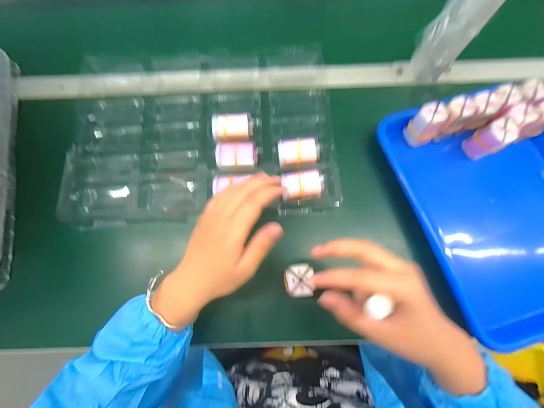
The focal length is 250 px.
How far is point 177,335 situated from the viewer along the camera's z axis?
0.26m

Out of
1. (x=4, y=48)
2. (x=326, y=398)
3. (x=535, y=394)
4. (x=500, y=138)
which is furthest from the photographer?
(x=535, y=394)

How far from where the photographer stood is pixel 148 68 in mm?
429

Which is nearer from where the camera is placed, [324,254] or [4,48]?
[324,254]

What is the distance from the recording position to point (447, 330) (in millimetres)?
224

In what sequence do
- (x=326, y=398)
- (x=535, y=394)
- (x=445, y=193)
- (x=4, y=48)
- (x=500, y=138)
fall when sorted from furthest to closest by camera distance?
1. (x=535, y=394)
2. (x=4, y=48)
3. (x=445, y=193)
4. (x=500, y=138)
5. (x=326, y=398)

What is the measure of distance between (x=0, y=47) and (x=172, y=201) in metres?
0.43

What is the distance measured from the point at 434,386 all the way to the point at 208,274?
0.24 meters

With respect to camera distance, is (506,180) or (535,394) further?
(535,394)

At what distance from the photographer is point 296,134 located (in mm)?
415

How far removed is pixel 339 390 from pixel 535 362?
57.0 cm

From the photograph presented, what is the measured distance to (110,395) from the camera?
232 mm

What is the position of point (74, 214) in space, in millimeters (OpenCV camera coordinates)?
(-297, 15, 373)

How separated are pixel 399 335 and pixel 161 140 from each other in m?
0.41

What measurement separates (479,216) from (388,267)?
0.24 meters

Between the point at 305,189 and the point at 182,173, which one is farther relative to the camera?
the point at 182,173

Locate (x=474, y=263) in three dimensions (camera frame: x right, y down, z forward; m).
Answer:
(0.270, 0.078, 0.346)

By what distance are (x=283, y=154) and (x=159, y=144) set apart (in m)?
0.21

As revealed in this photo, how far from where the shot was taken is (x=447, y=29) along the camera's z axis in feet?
1.06

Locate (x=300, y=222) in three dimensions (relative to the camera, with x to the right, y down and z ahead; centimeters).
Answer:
(4.1, 2.6, 37.5)

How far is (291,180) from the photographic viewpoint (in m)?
0.35

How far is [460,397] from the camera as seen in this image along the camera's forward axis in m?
0.23

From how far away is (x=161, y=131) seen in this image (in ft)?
1.35
